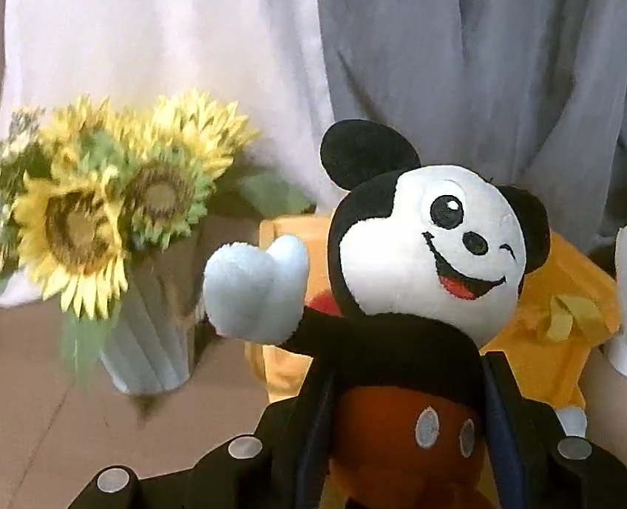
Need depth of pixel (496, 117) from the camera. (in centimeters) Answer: ~43.6 cm.
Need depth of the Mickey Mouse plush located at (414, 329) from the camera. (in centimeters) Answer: ~10.3 cm.
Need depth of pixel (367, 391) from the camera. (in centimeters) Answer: ~9.7 cm.
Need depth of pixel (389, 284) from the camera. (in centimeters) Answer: ~10.7 cm.
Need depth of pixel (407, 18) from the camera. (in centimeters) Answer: ~37.5 cm.
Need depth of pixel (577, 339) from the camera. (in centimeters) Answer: ~30.9 cm.
